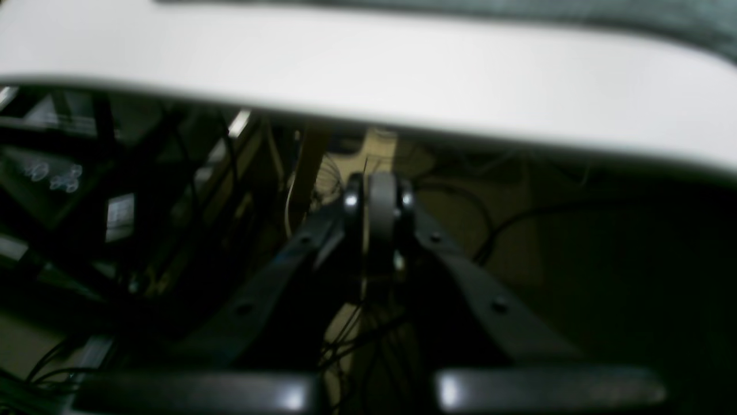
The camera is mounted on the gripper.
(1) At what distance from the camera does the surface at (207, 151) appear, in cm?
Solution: 67.8 cm.
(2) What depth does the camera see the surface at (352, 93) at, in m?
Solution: 0.127 m.
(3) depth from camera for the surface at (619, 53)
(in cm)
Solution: 13.9 cm.
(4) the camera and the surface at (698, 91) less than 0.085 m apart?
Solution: No.
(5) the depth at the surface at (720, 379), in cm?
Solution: 70.7 cm.
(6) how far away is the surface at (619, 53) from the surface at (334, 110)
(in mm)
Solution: 131 mm.
